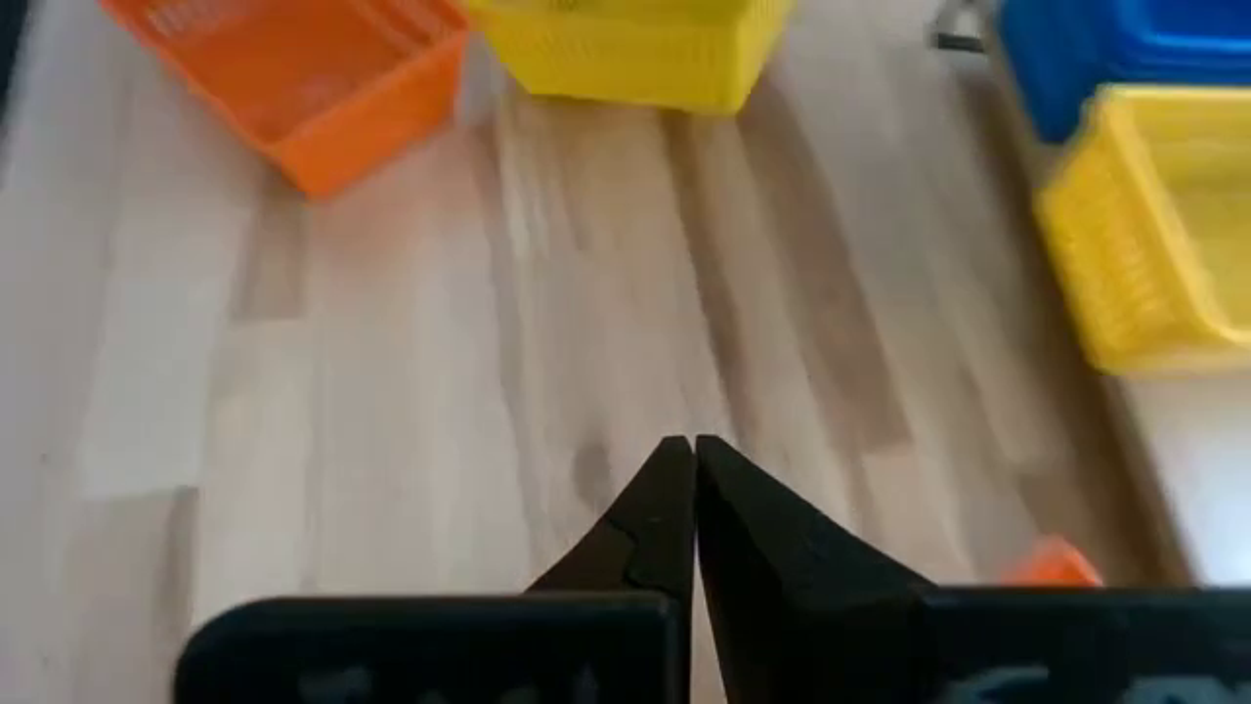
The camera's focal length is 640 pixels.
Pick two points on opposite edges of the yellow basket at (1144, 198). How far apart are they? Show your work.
True span ≈ 11.8 cm
Edge pixels: (1143, 87), (1143, 370)
Span in the image = 370 − 87 = 283 px
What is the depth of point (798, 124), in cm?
36.6
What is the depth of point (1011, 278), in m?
0.343
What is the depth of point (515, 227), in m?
0.314
